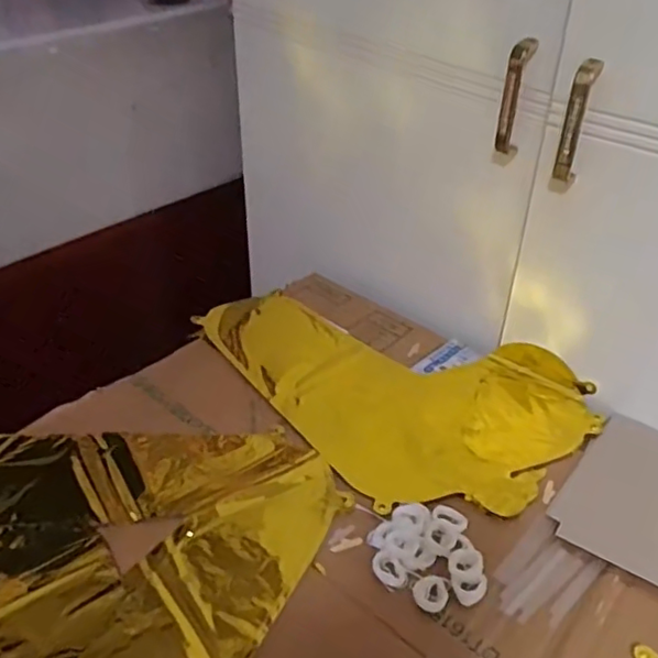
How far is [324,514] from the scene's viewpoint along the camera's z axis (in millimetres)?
574

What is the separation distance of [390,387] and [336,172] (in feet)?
1.199

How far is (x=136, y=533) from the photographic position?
1.854ft

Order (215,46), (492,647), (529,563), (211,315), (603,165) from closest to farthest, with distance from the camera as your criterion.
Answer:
(492,647)
(529,563)
(603,165)
(211,315)
(215,46)

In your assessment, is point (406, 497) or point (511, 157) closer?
point (406, 497)

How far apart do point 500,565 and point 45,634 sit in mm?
347

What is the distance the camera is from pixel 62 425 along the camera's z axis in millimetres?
662

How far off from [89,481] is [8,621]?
0.130m

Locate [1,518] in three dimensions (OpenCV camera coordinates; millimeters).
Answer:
(-280, 163, 582)

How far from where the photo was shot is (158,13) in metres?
1.130

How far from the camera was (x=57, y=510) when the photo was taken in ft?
1.911

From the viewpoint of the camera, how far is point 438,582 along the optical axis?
0.526 meters

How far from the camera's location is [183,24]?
3.846 ft

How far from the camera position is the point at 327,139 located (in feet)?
3.066

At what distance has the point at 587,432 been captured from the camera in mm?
666

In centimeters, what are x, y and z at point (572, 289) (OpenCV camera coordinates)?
(24.4, -3.9, 68.1)

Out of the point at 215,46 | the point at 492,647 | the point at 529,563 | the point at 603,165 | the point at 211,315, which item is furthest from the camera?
the point at 215,46

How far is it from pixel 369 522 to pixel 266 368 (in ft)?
0.727

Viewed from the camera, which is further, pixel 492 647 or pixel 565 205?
pixel 565 205

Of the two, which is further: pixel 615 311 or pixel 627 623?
pixel 615 311

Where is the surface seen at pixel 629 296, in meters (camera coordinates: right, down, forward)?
(0.293, -0.032, 0.663)

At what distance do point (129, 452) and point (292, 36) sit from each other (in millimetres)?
556

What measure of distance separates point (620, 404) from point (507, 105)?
31.5 cm
